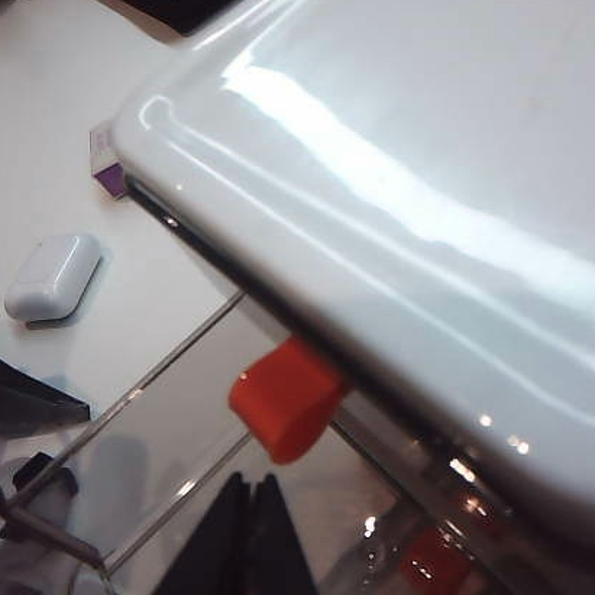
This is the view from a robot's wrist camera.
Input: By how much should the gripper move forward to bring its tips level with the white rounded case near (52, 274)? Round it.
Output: That'd be 23 cm.
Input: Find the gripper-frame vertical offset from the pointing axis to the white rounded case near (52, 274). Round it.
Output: Shift 12 cm down.
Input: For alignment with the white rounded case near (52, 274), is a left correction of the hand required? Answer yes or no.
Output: Yes.
